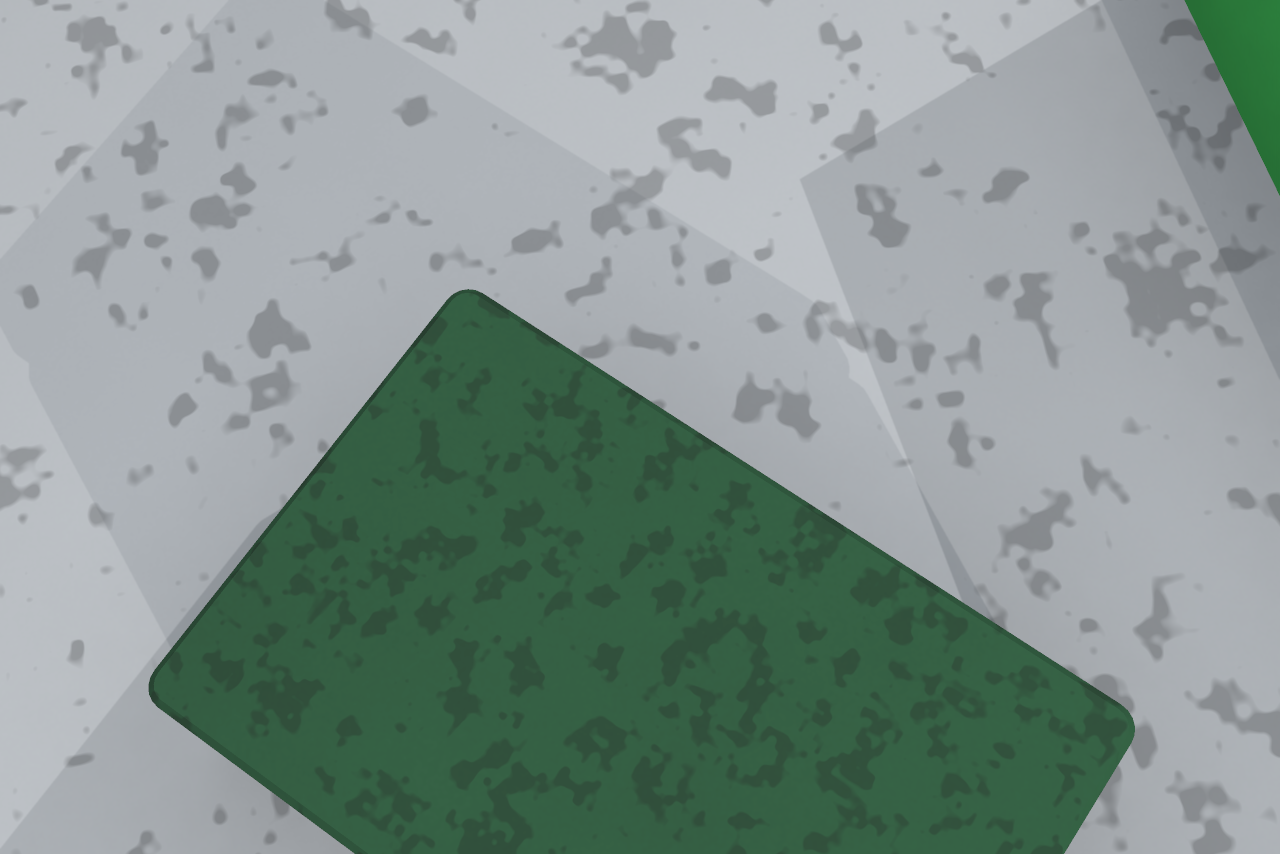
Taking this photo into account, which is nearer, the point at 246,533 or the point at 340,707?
the point at 340,707

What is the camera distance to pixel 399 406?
0.243m

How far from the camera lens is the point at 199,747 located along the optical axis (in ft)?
0.875

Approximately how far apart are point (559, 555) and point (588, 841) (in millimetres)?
38

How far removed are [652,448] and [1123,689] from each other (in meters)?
0.084

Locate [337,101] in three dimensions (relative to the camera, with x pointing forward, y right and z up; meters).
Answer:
(0.303, -0.052, 0.056)

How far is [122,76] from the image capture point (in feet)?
1.004

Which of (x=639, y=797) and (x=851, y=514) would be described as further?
(x=851, y=514)

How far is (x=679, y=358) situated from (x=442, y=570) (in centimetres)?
6.7

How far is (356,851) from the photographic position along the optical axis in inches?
8.81

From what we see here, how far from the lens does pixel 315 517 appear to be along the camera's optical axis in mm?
238

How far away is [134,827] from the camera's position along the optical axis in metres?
0.263

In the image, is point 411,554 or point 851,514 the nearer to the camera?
point 411,554

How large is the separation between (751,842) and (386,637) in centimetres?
5.4

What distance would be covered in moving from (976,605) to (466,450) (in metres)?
0.084

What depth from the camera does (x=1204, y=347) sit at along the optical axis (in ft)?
0.930

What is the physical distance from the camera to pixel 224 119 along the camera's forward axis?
0.303 metres

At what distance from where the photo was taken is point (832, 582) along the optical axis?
0.765 ft

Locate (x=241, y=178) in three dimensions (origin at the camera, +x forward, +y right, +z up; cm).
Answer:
(29.9, -6.7, 4.2)

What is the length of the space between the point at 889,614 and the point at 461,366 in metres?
0.067

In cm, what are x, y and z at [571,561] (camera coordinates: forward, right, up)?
(23.5, -0.9, -1.8)
